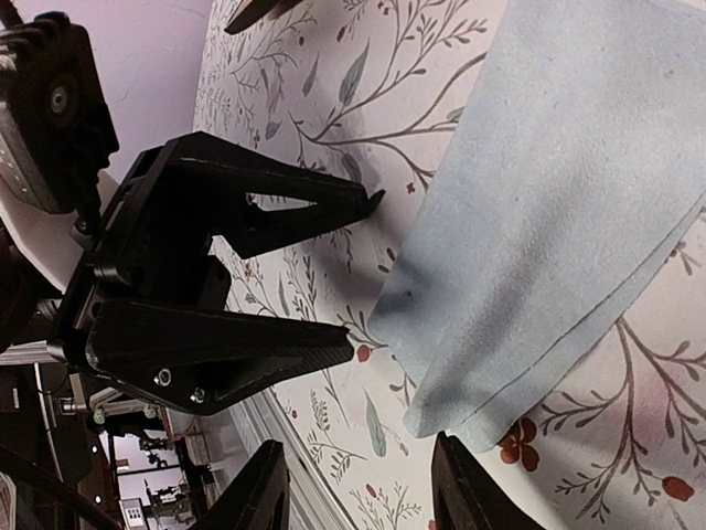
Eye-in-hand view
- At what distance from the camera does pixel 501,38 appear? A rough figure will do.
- 9 centimeters from the camera.
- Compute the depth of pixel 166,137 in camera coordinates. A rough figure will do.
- I'd say 60 centimeters.
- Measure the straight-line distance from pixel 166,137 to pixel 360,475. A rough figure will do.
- They're about 65 centimeters apart.
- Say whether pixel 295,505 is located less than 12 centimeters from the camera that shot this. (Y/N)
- N.
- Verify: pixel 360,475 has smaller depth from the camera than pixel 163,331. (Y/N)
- N.
